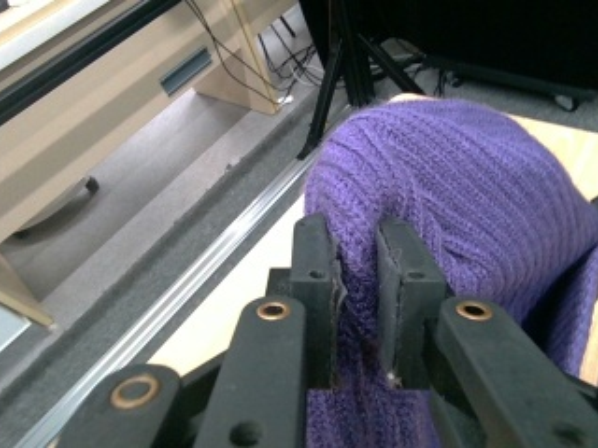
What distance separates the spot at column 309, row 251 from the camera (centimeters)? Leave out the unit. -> 9
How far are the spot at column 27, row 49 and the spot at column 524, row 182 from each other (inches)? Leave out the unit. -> 48
